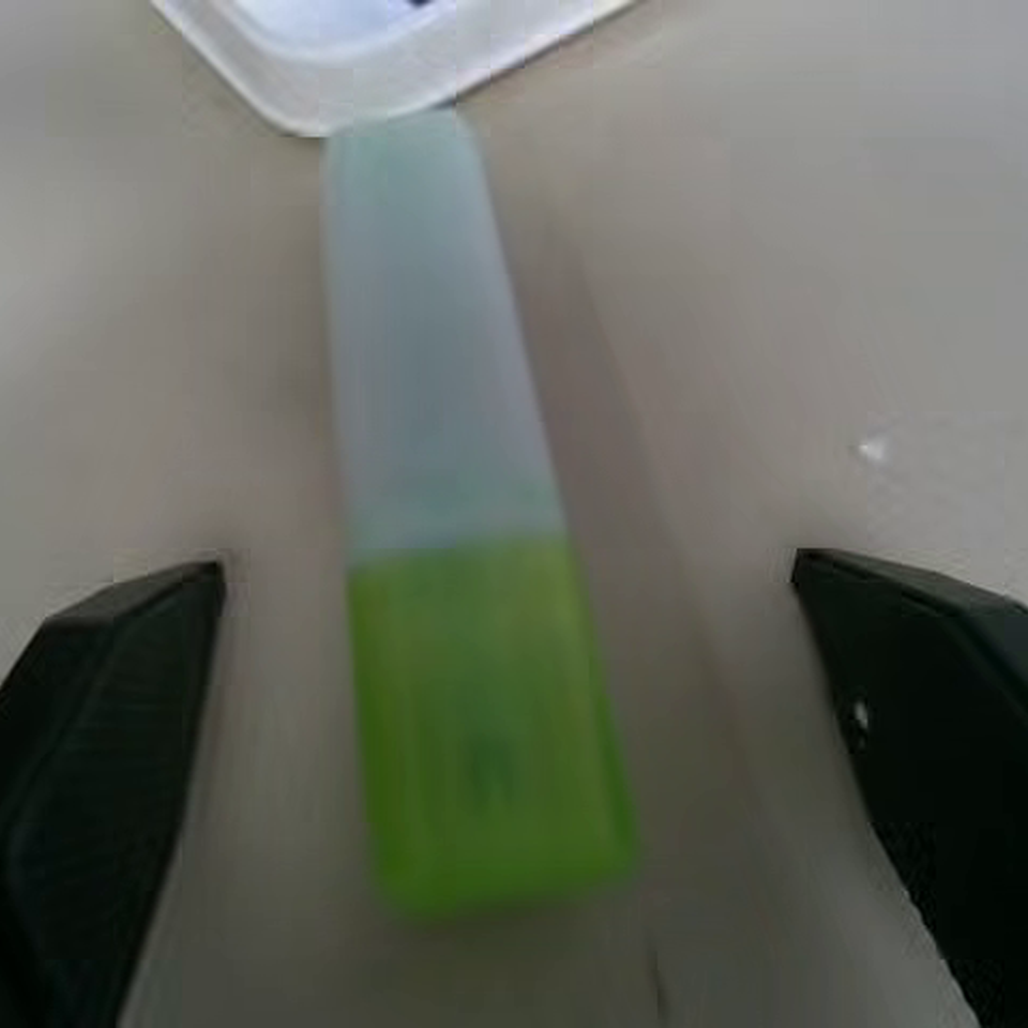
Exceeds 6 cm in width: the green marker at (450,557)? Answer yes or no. no
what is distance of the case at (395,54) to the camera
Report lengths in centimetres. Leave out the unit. 13.1
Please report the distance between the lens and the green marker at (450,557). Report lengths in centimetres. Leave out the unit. 9.0
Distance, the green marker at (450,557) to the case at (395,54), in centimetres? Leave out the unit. 8.8
